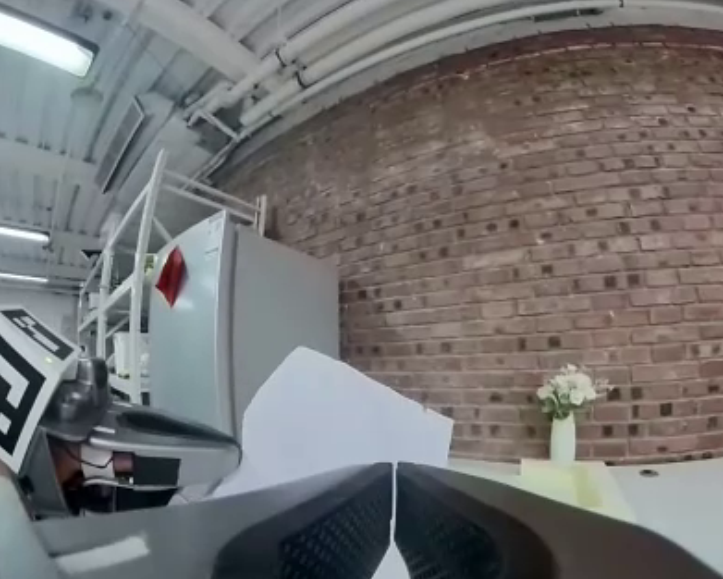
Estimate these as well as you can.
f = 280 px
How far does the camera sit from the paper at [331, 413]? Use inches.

about 9.7 in

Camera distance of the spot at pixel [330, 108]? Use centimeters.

about 154.0 cm

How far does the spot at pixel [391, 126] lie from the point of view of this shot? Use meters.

about 1.255 m

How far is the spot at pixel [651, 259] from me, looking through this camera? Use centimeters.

about 60.7 cm

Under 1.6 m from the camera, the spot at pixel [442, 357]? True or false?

true

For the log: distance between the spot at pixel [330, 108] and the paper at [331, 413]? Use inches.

about 69.1 in

